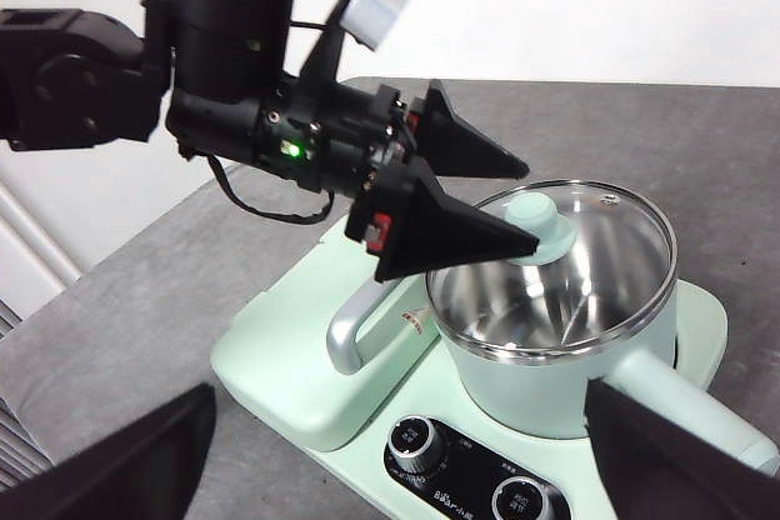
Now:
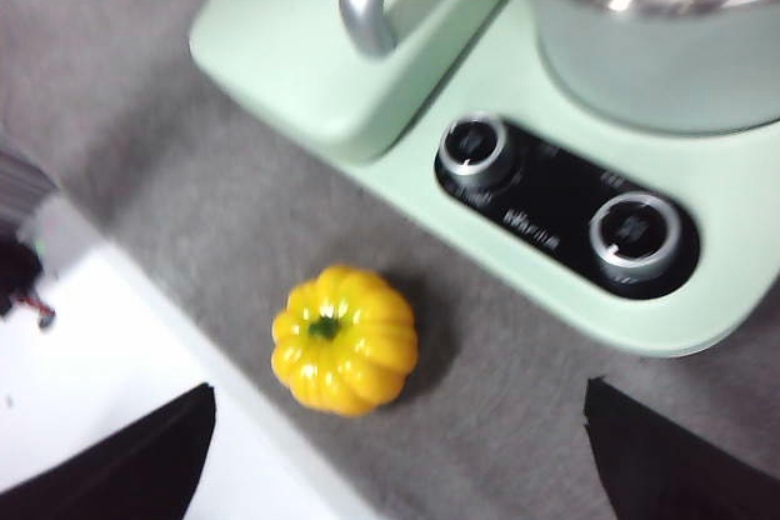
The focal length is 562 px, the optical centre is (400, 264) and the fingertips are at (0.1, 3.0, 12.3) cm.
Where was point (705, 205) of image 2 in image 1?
[569, 488]
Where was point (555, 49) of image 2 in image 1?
[465, 375]
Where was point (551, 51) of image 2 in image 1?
[463, 377]
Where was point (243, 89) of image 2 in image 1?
[246, 390]
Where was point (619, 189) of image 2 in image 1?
[513, 474]
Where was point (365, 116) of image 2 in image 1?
[335, 414]
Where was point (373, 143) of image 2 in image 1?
[339, 434]
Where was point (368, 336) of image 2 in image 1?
out of view
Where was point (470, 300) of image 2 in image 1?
out of view
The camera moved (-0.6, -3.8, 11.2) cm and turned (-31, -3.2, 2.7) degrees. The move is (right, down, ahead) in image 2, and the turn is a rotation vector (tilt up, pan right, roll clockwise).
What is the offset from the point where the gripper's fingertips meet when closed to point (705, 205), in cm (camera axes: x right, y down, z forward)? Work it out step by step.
In image 1: (569, 488)
Lens distortion: small
With the camera's turn undone = (569, 488) rotated by (31, 3.2, -2.7) degrees = (597, 165)
Parallax in x = 597 - 705 = -108 px
Pixels from centre = 597 - 400 = 197 px
Depth = (focal length * move right - pixels from centre * move ahead) / parallax = (562 * (-0.6) - 197 * 11.2) / (-108) = (-337.2 - 2206.4) / (-108) = -2543.6 / (-108) = 23.6 cm
Right of the camera = (x - centre x) * depth / focal length = (705 - 400) * 23.6 / 562 = 12.8 cm
Down from the camera = (y - centre y) * depth / focal length = (205 - 264) * 23.6 / 562 = -2.5 cm
Offset = (right, down, depth) - fingertips = (12.8, -2.5, 23.6) - (0.1, 3.0, 12.3) = (12.7, -5.5, 11.3) cm
Would the fingertips close on that exact spot? no
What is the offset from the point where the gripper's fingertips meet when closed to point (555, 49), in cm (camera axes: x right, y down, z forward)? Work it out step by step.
In image 1: (465, 375)
Lens distortion: small
With the camera's turn undone = (465, 375) rotated by (31, 3.2, -2.7) degrees = (499, 57)
Parallax in x = 499 - 555 = -56 px
Pixels from centre = 499 - 400 = 99 px
Depth = (focal length * move right - pixels from centre * move ahead) / parallax = (562 * (-0.6) - 99 * 11.2) / (-56) = (-337.2 - 1108.8) / (-56) = -1446 / (-56) = 25.8 cm
Right of the camera = (x - centre x) * depth / focal length = (555 - 400) * 25.8 / 562 = 7.1 cm
Down from the camera = (y - centre y) * depth / focal length = (49 - 264) * 25.8 / 562 = -9.9 cm
Offset = (right, down, depth) - fingertips = (7.1, -9.9, 25.8) - (0.1, 3.0, 12.3) = (7.0, -12.9, 13.5) cm
Would the fingertips close on that exact spot? no
